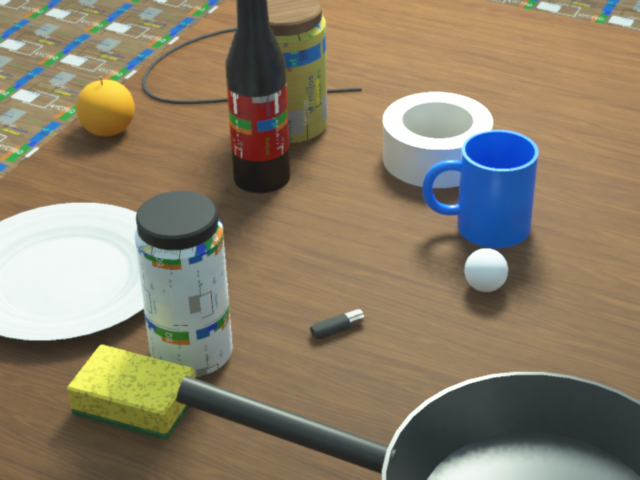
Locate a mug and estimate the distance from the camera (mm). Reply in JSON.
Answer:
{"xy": [490, 191], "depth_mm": 1172}

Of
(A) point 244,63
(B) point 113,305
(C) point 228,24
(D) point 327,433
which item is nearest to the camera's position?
(D) point 327,433

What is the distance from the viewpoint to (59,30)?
3.34 metres

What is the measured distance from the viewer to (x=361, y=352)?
1092 millimetres

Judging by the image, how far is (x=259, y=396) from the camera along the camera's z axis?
1050mm

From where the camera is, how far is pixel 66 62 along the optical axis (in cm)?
319.4

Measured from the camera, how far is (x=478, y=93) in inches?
57.04

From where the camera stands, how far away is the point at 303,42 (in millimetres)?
1292

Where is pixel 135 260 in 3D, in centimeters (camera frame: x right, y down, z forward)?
(-17.7, 2.0, 119.3)

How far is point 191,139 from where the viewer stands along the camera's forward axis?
1.38 meters

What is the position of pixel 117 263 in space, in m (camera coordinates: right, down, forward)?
(-0.195, 0.023, 1.195)

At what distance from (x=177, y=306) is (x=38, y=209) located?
30.1 centimetres

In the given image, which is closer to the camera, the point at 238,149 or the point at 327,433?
the point at 327,433

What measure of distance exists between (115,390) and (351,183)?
39.7 centimetres

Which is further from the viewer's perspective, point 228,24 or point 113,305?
point 228,24

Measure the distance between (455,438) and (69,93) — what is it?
2.26m

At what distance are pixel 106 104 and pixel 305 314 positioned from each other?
14.74 inches

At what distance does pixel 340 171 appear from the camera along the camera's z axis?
132.3cm
